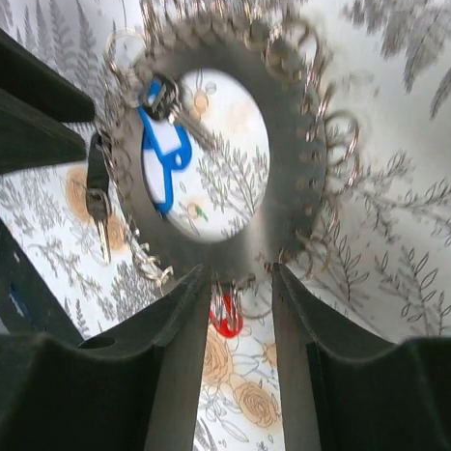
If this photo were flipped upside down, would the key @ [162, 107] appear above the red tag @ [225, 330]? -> no
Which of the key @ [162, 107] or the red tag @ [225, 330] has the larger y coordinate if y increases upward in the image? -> the key
